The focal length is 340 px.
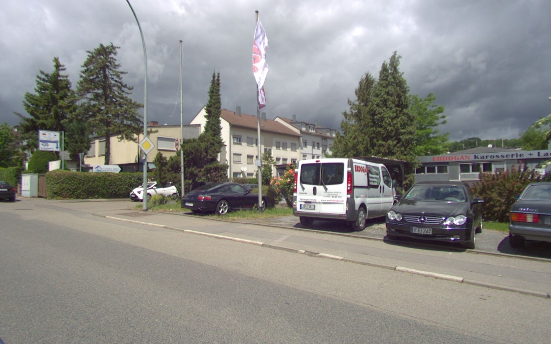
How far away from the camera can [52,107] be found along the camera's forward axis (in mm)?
29283

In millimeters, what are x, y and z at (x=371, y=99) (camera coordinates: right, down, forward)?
(8127, -6017, 29167)

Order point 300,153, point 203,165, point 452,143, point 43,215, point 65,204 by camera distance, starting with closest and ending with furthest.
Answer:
point 43,215, point 203,165, point 65,204, point 452,143, point 300,153

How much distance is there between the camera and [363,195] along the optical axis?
370 inches

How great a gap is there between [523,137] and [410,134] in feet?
154

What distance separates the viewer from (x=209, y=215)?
42.5 ft

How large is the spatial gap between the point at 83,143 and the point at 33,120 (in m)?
8.46

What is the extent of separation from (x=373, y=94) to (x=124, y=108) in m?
21.7

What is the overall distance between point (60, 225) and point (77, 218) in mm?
2510

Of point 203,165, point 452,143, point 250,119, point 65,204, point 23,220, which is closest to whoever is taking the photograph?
point 23,220

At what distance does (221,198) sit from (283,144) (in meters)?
45.0

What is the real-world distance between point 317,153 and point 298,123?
24.6ft

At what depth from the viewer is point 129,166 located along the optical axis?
3471cm

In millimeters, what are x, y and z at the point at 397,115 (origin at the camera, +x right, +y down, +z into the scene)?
(10190, -4601, 28847)

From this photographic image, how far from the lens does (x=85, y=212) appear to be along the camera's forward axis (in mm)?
15397

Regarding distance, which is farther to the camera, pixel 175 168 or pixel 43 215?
pixel 175 168

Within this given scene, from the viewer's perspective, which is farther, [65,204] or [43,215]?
[65,204]

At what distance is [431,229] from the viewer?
706 centimetres

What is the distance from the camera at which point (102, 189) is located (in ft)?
77.4

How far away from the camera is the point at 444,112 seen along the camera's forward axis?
43.1 metres

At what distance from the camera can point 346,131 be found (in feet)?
97.2

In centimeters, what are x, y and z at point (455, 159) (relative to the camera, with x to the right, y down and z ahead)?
(1612, -108, 3137)

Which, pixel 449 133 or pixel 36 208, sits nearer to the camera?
pixel 36 208
